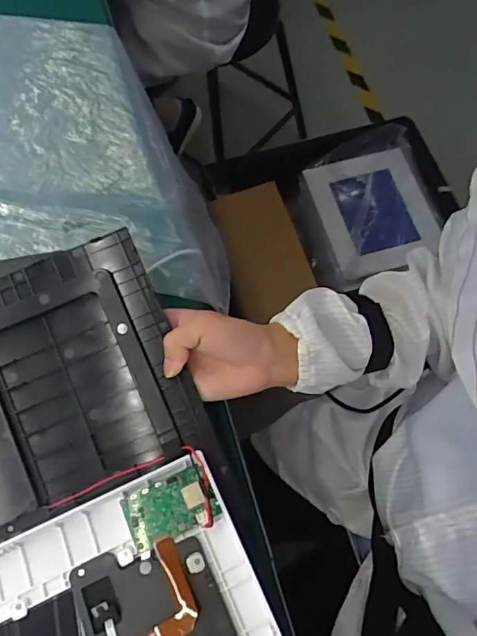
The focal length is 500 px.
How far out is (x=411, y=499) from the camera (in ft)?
1.464

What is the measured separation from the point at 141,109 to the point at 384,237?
689 millimetres

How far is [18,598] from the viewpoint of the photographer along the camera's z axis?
338mm

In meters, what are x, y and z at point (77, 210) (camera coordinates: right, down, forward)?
(-0.160, -0.108, 0.498)

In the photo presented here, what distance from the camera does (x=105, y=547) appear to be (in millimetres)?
351

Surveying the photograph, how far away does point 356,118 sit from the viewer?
1433 mm

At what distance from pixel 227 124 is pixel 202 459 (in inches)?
43.83

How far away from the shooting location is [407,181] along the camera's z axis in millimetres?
1117

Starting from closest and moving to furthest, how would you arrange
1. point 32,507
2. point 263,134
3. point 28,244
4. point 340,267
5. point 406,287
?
point 32,507 < point 406,287 < point 28,244 < point 340,267 < point 263,134

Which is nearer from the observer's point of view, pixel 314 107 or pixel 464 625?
pixel 464 625

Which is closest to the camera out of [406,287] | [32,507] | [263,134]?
[32,507]

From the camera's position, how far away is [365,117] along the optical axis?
1425 millimetres

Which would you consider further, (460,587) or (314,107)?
(314,107)

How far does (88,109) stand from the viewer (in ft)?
1.816

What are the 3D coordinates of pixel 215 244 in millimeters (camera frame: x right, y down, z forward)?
(-25, -81, 547)

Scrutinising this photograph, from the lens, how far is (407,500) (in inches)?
17.78

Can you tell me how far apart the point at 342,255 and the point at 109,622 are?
34.59 inches

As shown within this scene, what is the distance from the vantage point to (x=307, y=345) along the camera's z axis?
0.401 meters

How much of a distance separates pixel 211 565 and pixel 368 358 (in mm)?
207

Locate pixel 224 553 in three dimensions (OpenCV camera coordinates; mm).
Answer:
(-9, 165, 349)

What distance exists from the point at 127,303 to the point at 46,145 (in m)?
0.253

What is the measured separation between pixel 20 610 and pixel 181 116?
3.661 ft

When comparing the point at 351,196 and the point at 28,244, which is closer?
the point at 28,244
